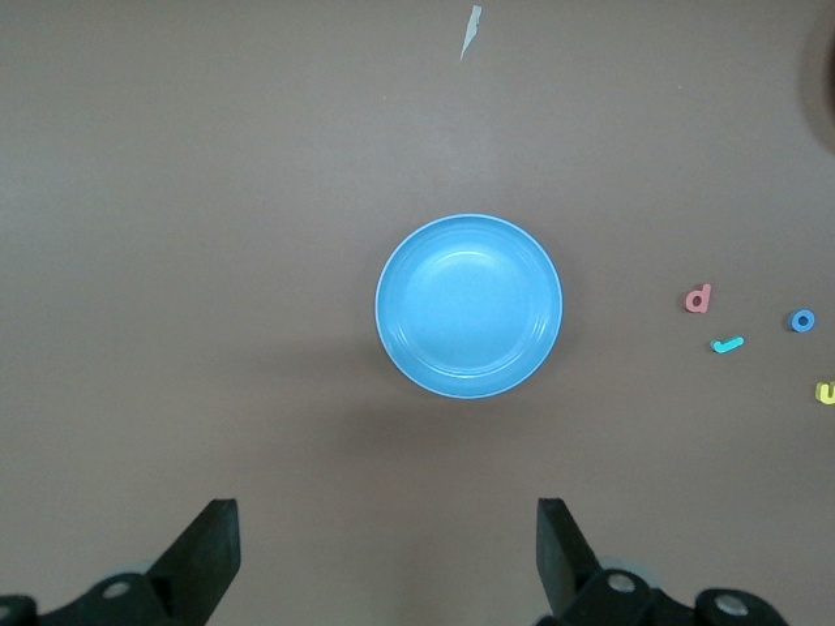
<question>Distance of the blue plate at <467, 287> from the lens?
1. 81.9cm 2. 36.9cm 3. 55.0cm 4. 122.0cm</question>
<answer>3. 55.0cm</answer>
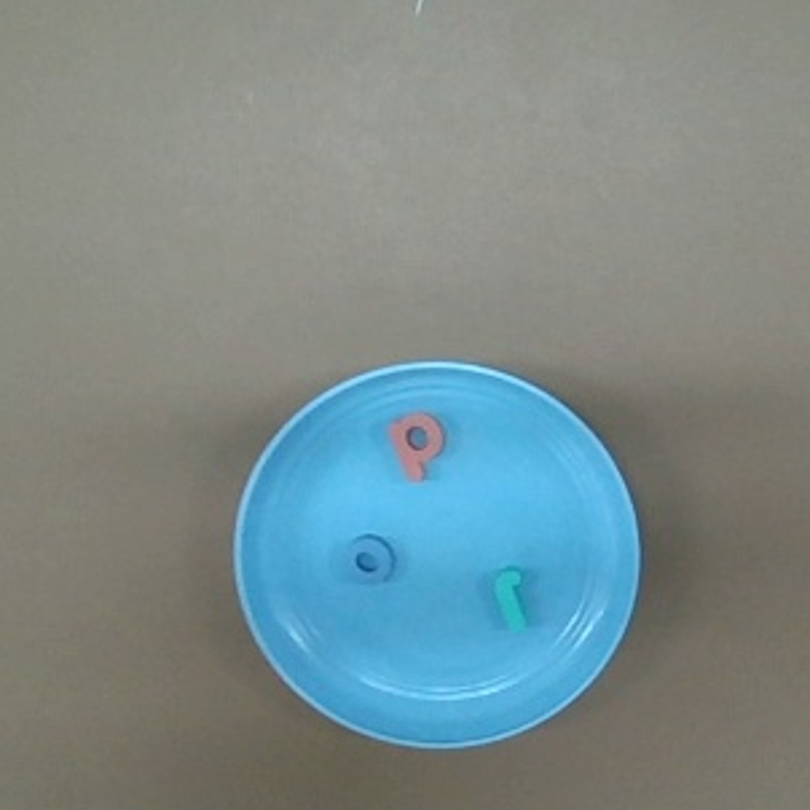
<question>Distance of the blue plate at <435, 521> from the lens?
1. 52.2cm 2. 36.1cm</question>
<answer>1. 52.2cm</answer>
